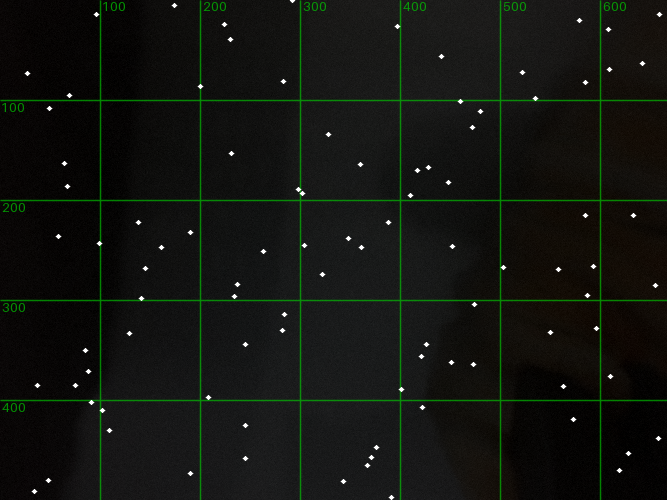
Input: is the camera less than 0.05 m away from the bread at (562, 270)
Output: no
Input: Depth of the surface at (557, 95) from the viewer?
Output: about 0.15 m
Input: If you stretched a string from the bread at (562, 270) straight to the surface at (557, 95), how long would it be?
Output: about 0.05 m
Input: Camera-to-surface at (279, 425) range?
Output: about 0.16 m
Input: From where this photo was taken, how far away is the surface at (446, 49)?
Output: about 0.15 m
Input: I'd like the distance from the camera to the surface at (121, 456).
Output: about 0.17 m
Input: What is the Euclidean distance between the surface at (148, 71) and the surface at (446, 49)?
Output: about 0.07 m
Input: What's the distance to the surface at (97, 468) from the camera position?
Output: about 0.17 m
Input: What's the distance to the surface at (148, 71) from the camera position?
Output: about 0.16 m
